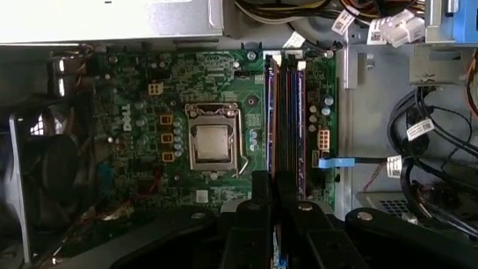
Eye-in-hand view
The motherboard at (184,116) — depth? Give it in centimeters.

33.4 centimeters

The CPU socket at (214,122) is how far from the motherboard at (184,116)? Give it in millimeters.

31 millimeters

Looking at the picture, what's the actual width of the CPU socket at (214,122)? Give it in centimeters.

4.9 centimeters

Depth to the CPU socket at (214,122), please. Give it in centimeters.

33.0 centimeters

